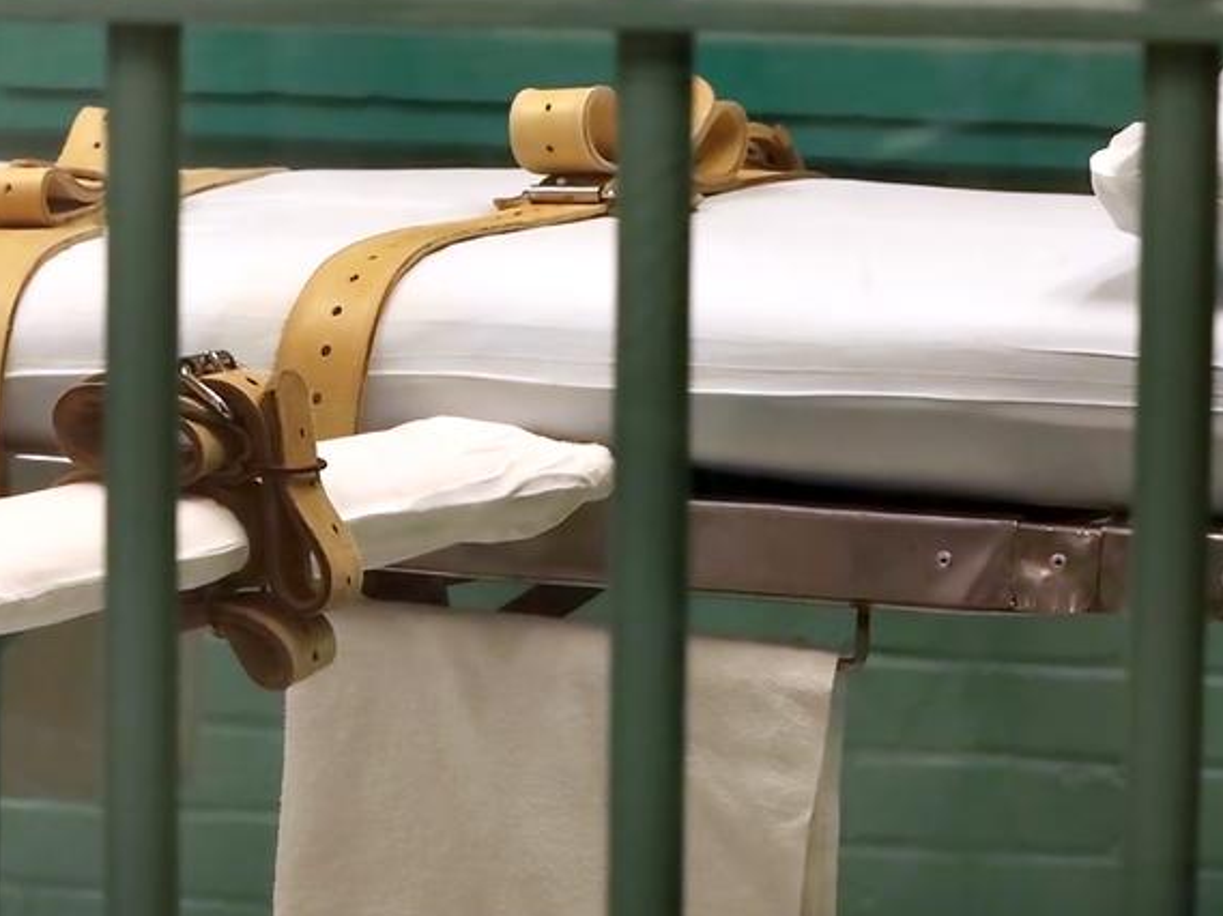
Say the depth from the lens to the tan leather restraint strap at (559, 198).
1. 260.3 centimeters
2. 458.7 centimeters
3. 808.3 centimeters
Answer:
1
